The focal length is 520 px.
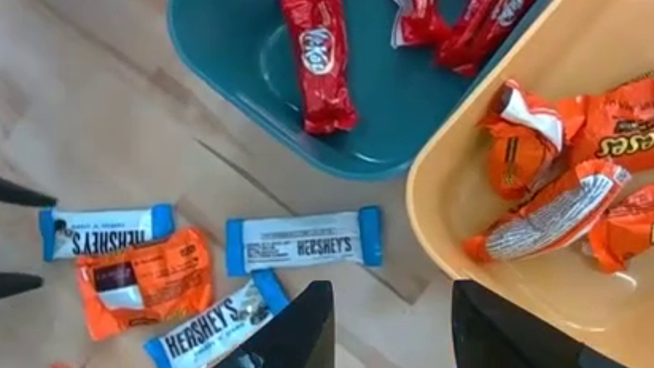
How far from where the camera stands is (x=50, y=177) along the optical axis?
354 millimetres

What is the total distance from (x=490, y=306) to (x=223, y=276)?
0.247 metres

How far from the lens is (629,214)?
0.244m

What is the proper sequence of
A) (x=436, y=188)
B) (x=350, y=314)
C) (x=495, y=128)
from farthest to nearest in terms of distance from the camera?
(x=350, y=314) → (x=436, y=188) → (x=495, y=128)

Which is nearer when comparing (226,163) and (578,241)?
(578,241)

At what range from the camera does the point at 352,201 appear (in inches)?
11.91

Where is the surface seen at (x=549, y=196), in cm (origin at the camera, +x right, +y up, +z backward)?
(11.2, -0.6, -25.2)

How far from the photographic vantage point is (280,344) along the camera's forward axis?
7.3 cm

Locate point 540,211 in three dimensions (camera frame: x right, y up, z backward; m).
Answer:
(0.107, -0.014, -0.252)

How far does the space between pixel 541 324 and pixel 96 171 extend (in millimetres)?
325

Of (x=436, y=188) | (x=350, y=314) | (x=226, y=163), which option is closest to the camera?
(x=436, y=188)

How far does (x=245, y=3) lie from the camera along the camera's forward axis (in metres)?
0.294

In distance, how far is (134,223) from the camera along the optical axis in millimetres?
326

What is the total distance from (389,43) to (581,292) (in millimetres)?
174

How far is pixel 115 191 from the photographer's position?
34.1 centimetres

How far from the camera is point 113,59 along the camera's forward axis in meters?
0.352

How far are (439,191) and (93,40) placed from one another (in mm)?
252

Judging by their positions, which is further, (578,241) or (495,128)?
(578,241)

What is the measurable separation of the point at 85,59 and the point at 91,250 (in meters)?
0.128

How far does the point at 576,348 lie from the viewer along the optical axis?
71 mm

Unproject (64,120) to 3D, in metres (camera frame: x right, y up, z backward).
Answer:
(-0.174, 0.042, -0.356)

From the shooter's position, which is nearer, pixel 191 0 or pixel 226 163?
pixel 191 0

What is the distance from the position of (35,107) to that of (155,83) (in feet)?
0.294
